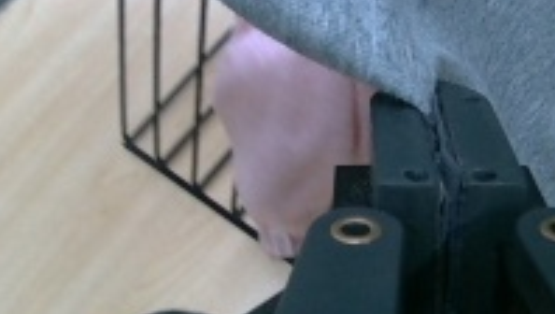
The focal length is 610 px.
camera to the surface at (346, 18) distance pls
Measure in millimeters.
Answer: The camera is 97 millimeters from the surface at (346, 18).
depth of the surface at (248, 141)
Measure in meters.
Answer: It's roughly 0.272 meters from the lens.
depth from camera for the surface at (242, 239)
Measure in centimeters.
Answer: Around 37.2 centimeters.
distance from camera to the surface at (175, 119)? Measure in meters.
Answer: Around 0.418 meters.
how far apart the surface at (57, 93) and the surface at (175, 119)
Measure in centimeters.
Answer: It comes to 9.1 centimeters.
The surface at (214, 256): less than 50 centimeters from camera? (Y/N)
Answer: Y.
